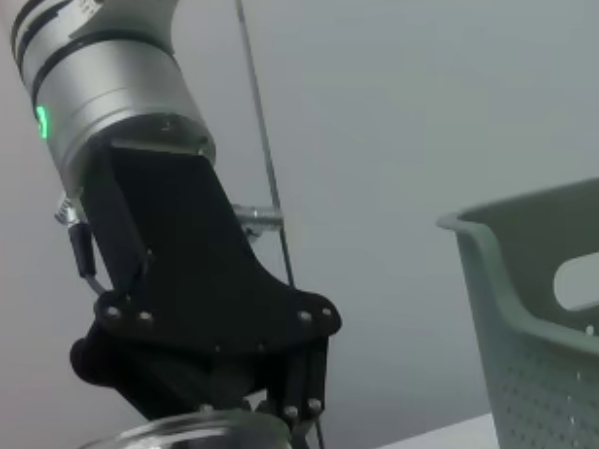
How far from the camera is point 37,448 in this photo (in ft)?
2.940

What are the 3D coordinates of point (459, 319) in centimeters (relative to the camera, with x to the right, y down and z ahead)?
(12.6, 7.6, 92.5)

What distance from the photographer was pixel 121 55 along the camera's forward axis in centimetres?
50.6

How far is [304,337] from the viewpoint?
453mm

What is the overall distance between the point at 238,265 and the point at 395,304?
47.1 cm

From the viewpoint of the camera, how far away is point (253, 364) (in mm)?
445

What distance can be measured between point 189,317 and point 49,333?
18.67 inches

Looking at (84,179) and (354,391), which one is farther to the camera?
(354,391)

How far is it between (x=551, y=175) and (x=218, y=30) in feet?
0.925

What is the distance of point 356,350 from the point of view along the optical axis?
3.015ft

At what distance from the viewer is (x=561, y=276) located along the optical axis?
0.937m

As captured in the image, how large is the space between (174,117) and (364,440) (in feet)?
1.627

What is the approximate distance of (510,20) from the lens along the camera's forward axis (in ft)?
2.940

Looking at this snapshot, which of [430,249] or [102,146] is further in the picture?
[430,249]

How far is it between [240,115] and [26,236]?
0.569ft

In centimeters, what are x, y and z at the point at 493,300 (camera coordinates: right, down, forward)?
(7.8, 3.1, 47.1)

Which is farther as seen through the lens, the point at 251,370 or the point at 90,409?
the point at 90,409

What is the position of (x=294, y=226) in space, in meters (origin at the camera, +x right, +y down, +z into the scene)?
(-0.004, 0.001, 0.899)

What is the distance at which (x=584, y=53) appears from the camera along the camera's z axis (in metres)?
0.907

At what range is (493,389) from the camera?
497 mm

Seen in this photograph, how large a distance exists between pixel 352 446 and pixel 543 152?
275mm
